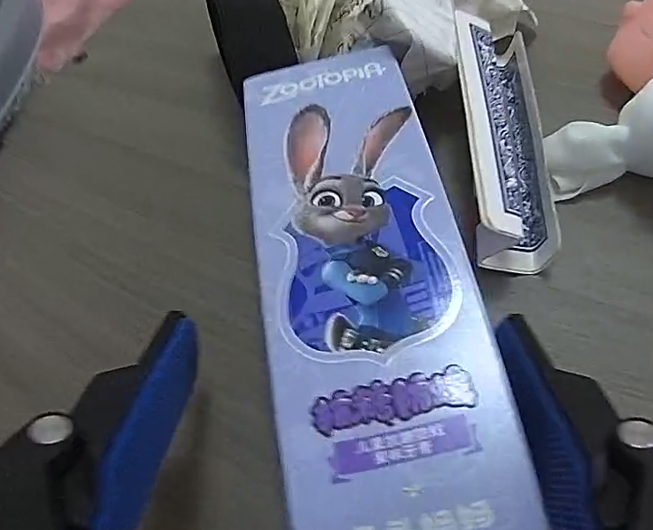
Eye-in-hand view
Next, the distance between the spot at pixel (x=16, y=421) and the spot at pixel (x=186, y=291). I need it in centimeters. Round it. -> 7 centimeters.
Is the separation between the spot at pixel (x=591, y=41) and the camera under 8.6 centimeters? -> No.
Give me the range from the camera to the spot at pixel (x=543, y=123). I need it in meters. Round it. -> 0.16 meters.
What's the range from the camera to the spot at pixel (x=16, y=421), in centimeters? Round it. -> 14 centimeters.
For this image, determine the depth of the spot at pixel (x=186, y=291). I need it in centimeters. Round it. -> 16 centimeters.
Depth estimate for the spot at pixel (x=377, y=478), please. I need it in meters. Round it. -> 0.09 meters.
